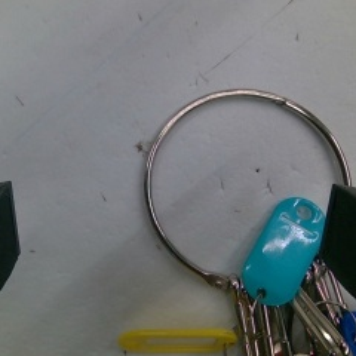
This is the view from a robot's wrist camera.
- Give the 3D distance separating the yellow tag at [178, 339] and the turquoise tag at [284, 249]. No need to be exact.
- Roughly 6cm.
- What's the span of the turquoise tag at [284, 249] along its longest direction? No need to be exact.
- That's around 5cm.
- Is the turquoise tag at [284, 249] small enough across to fit a 4.1cm opening? Return a boolean.
- True
- Estimate depth: the yellow tag at [178, 339]. No need to be exact.
- 13cm or so.
- Please tell me the depth of the turquoise tag at [284, 249] as seen from the camera. No need to be exact.
- About 13cm.
